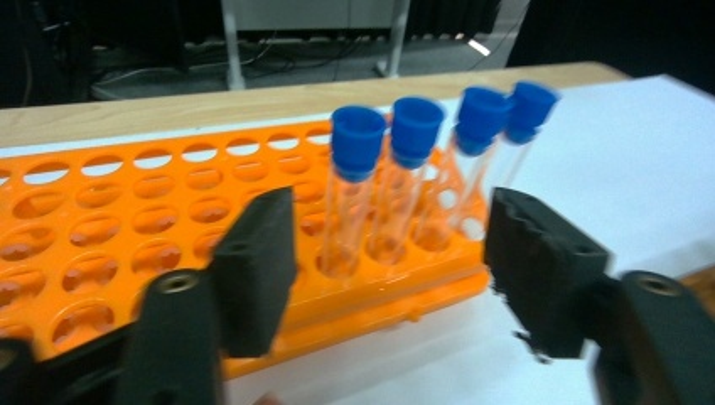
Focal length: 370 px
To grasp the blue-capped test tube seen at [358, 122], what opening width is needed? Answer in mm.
14 millimetres.
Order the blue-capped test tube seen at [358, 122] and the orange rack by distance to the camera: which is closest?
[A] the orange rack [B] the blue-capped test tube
B
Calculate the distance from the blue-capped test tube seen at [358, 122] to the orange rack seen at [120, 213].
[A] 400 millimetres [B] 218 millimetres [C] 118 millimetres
C
